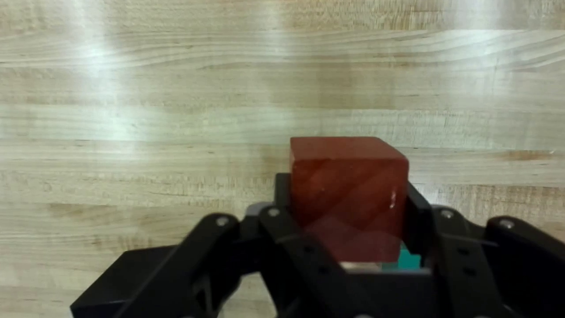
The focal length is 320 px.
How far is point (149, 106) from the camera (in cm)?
23.6
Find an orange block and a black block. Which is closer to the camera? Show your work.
Orange block: pixel (348, 194), depth ~ 14.0 cm
Black block: pixel (128, 274), depth ~ 22.5 cm
Compare the depths: 14.0 < 22.5
Closer to the camera: orange block
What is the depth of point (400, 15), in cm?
21.0
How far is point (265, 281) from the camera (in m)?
0.122
